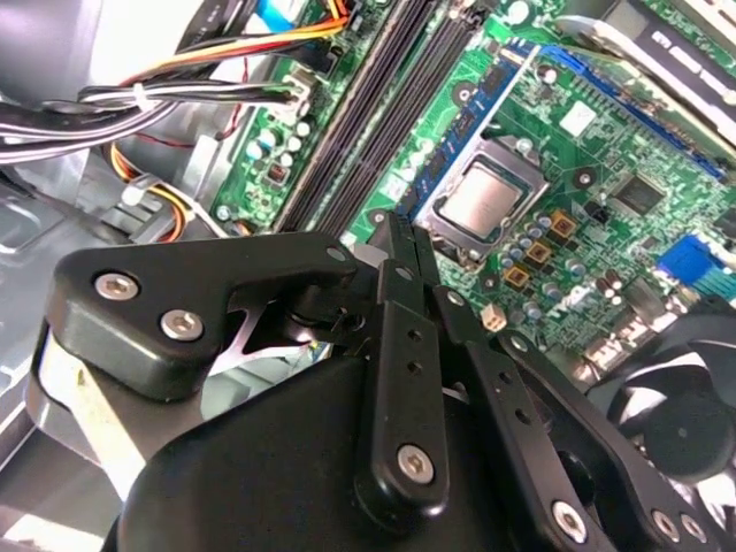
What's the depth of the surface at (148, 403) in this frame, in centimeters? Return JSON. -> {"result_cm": 7.2}
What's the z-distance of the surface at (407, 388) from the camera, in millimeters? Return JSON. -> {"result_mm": 79}
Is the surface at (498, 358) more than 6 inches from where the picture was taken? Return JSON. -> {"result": false}
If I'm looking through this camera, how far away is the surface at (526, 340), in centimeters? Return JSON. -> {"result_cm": 12.8}
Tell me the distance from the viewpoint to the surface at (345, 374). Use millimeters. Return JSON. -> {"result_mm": 85}
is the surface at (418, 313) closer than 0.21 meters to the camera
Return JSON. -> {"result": true}
